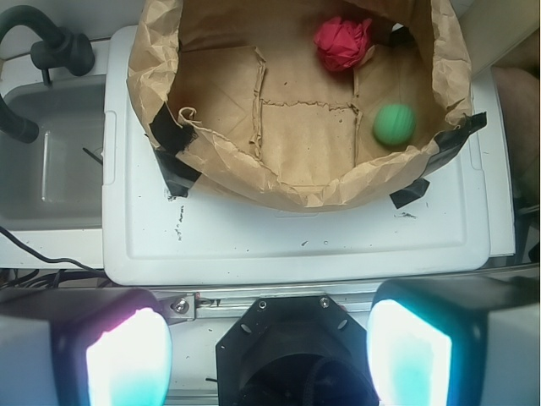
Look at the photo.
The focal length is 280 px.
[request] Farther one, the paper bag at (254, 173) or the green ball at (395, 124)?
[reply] The green ball is further.
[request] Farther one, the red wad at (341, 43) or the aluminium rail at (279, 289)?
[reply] The aluminium rail is further.
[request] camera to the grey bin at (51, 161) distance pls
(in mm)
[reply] Looks like 330 mm.
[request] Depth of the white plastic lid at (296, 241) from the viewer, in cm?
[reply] 29.8 cm or so.
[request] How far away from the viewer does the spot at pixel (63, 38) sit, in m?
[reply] About 0.294 m from the camera.
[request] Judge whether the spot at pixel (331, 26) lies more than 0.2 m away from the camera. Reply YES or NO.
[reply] YES
